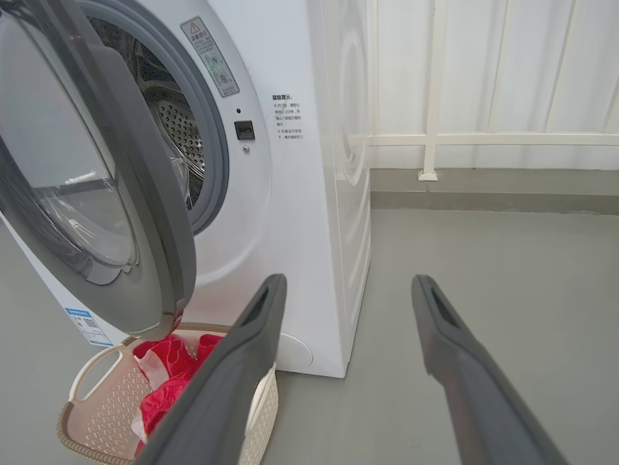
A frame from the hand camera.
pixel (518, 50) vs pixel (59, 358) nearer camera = Pixel (59, 358)
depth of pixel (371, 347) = 67 cm
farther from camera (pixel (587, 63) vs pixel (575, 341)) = Pixel (587, 63)
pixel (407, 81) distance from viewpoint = 127 cm
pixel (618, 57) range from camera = 101 cm
